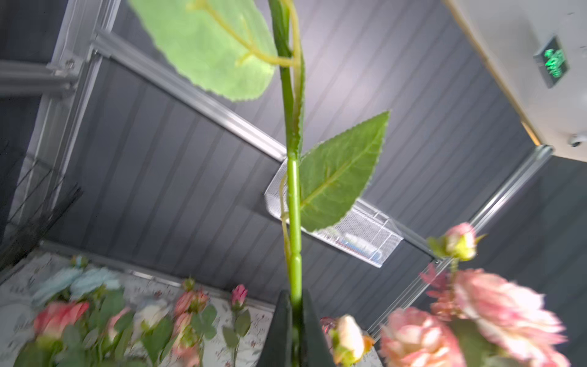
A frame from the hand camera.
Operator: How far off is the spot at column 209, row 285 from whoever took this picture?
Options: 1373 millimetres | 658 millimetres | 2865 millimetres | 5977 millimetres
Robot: 658 millimetres
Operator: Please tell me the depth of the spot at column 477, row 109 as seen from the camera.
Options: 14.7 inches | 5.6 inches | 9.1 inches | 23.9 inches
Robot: 23.9 inches
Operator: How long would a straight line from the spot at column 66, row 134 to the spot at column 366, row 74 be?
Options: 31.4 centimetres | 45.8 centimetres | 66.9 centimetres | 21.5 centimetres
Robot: 66.9 centimetres
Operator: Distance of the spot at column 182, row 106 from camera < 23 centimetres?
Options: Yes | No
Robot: No
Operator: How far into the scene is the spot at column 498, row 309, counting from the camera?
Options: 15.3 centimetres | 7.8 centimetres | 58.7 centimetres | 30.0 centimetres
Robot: 15.3 centimetres
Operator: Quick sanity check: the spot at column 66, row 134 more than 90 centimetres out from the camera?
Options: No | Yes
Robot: No
